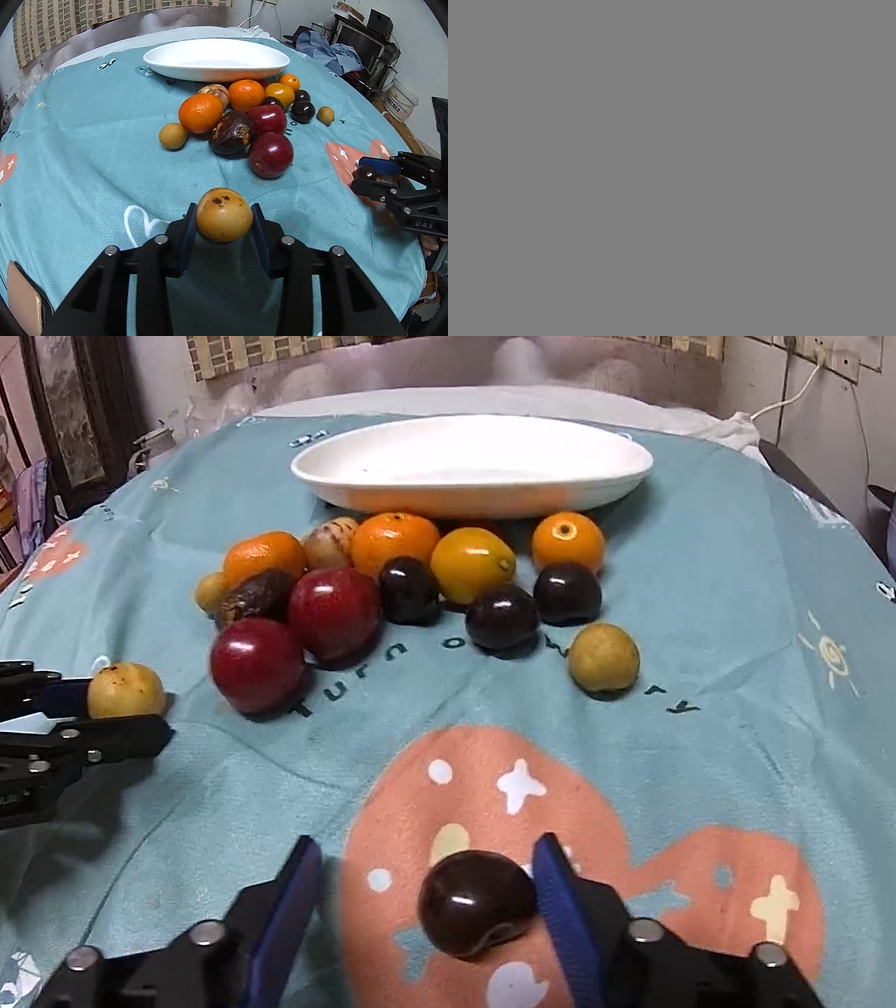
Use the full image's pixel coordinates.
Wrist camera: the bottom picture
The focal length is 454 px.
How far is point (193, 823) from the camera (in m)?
0.15
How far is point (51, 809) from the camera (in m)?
0.11
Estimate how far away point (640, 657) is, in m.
0.17
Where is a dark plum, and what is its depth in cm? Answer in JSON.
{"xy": [476, 902], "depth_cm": 10.5}
